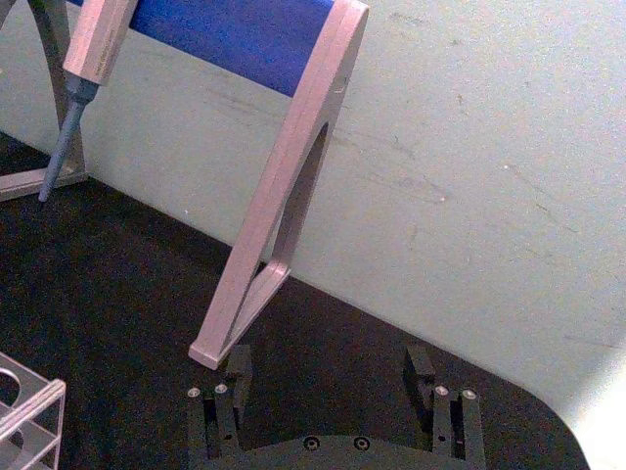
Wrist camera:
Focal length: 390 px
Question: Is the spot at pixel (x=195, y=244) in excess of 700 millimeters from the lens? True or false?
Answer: False

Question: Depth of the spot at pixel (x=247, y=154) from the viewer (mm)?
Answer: Around 425 millimeters

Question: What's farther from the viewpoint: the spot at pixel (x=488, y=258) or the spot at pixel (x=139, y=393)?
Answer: The spot at pixel (x=488, y=258)

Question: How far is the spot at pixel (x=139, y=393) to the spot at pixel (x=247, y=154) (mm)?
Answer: Around 261 millimeters

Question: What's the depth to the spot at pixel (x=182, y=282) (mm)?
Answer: Around 373 millimeters

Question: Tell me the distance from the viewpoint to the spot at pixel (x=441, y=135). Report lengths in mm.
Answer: Around 362 millimeters

